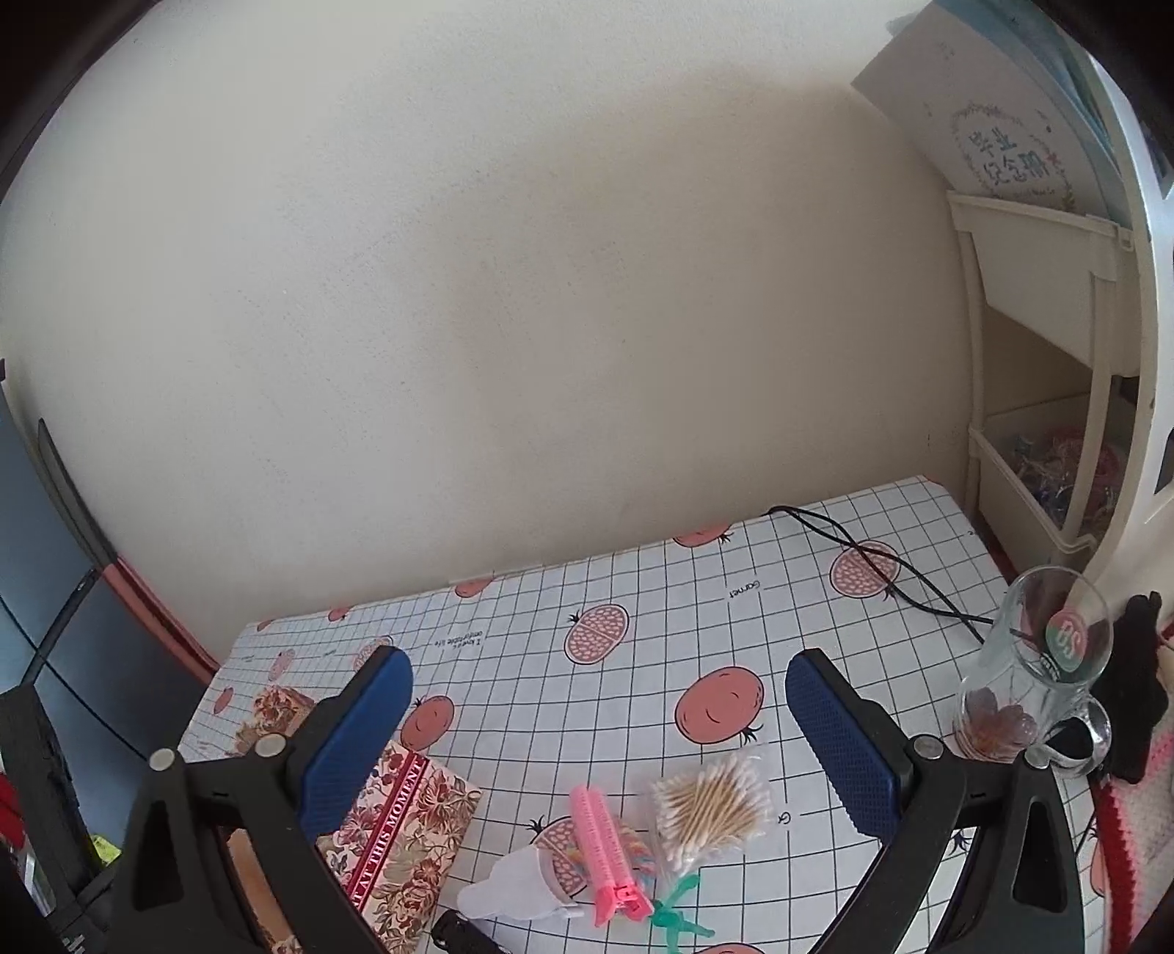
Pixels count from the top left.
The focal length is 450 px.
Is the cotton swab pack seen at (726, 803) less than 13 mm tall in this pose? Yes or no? no
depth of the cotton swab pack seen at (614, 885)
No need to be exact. approximately 200 mm
